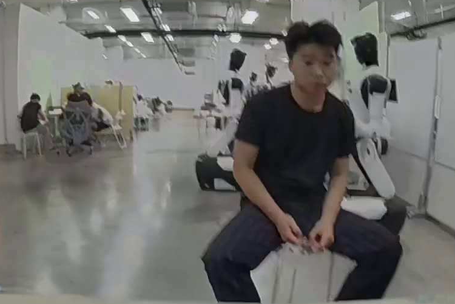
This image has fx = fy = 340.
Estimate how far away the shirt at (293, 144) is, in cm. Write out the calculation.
Real size ≈ 37.9 cm
Opposite edges: (281, 205), (301, 107)
Apparent size = √((301 - 281)² + (205 - 107)²) = 100 px
Depth = focal length · real size / apparent size = 340 · 37.9 / 100 = 128.9 cm
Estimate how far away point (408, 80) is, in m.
3.165
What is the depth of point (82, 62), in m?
6.787
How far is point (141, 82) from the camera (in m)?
6.718
